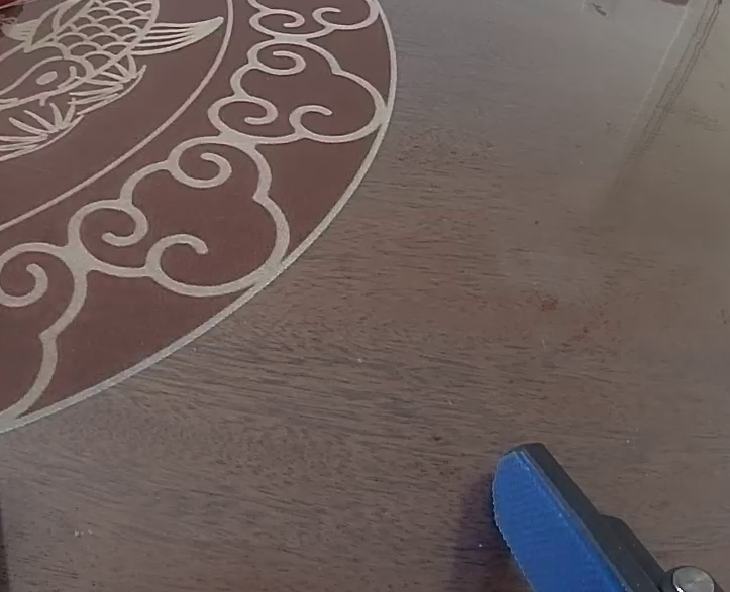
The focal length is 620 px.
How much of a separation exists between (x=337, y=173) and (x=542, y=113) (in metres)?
0.080

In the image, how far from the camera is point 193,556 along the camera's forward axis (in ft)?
0.338

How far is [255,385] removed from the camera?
0.124m

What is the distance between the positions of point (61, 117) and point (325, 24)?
97mm

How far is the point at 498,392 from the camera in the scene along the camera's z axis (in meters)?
0.134

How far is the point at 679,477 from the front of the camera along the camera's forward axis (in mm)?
130

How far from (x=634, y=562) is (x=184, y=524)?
0.078 m

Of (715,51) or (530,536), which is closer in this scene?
(530,536)

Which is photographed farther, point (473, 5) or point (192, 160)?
point (473, 5)

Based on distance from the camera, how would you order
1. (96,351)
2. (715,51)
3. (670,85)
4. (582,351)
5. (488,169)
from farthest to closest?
(715,51) > (670,85) > (488,169) > (582,351) > (96,351)

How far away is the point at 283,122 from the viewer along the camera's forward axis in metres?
0.169

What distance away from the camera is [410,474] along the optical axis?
0.120 meters

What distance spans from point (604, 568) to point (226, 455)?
72 mm

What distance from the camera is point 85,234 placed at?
0.136m

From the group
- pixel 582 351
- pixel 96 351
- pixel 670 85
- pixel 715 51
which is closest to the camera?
pixel 96 351

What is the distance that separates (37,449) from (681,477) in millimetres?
142

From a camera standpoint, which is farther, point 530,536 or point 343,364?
point 343,364

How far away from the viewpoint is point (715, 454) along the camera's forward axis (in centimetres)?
13.5

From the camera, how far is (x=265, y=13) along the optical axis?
200 mm

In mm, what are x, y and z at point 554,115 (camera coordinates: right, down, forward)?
(65, -58, 195)

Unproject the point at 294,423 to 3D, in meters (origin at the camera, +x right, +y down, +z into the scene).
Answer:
(-0.014, 0.025, 0.122)

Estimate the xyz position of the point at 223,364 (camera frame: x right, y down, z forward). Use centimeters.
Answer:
(-2.9, 1.4, 12.5)
